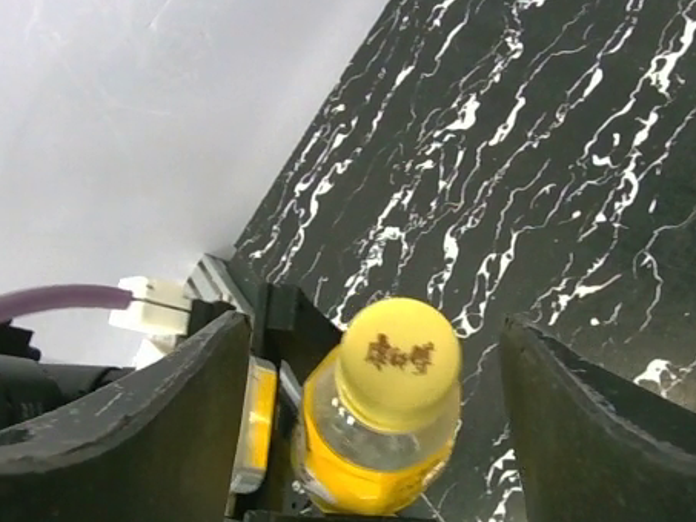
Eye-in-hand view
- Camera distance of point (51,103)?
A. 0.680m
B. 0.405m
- A
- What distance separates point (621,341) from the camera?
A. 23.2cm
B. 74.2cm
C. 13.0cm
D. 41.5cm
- D
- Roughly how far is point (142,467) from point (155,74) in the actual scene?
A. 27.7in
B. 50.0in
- A
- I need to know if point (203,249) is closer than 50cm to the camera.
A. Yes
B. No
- B
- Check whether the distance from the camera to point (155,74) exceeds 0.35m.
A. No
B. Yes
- B
